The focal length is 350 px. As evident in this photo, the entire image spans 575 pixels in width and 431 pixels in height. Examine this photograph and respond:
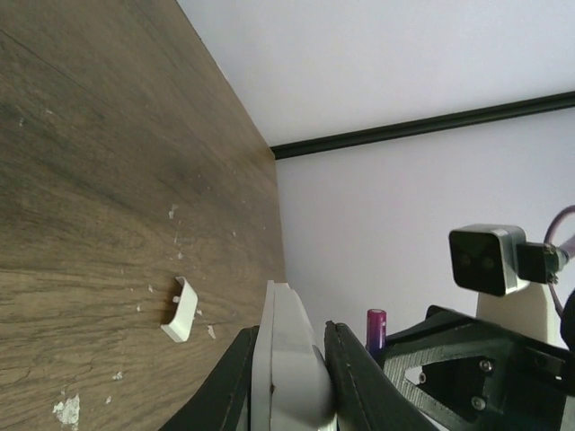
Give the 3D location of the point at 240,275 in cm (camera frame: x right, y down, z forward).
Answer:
(-7.6, 8.5, 52.9)

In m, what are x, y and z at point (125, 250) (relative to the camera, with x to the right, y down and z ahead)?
(-0.132, 0.026, 0.279)

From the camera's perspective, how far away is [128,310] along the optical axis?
27.2 cm

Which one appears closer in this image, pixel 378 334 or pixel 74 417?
pixel 378 334

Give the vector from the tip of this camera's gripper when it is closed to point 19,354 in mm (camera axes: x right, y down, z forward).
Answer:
(-144, 37, 88)

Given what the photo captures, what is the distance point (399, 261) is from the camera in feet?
2.719

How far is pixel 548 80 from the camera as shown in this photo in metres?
0.773

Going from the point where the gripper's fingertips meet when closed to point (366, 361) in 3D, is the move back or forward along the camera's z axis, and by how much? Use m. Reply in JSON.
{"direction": "back", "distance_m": 0.024}

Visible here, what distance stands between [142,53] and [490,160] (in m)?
0.805

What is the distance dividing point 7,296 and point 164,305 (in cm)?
15.0

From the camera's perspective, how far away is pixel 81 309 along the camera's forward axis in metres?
0.227

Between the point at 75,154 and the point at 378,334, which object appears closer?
the point at 378,334

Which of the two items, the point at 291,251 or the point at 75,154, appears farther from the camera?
the point at 291,251

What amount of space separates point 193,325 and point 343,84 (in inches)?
22.15

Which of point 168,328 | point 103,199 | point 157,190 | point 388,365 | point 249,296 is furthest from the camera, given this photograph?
point 249,296

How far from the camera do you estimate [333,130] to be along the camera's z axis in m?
0.892

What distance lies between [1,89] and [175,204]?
0.188 meters

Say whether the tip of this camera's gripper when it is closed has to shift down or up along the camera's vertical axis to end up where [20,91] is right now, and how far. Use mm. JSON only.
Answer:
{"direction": "up", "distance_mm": 111}

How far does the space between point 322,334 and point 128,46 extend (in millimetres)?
692

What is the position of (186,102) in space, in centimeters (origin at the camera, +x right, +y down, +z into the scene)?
(-13.0, -14.3, 43.3)

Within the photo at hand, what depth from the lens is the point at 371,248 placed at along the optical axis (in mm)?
849

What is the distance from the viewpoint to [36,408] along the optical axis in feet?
0.614

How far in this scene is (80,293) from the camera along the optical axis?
8.99 inches

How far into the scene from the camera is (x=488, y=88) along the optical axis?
0.781 meters

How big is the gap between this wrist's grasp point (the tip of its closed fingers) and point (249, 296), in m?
0.474

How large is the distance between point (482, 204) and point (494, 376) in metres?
0.727

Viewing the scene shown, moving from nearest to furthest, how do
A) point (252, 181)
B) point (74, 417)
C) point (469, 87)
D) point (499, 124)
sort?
point (74, 417)
point (252, 181)
point (469, 87)
point (499, 124)
